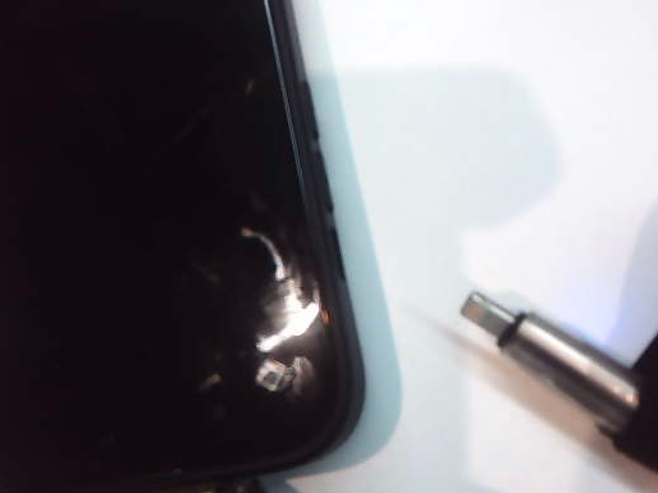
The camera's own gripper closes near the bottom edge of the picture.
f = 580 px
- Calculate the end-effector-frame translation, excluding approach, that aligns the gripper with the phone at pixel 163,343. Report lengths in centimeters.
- Move the gripper 1.3 cm left and 1.8 cm up.
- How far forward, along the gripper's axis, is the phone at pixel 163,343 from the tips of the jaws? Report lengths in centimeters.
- About 1.6 cm.
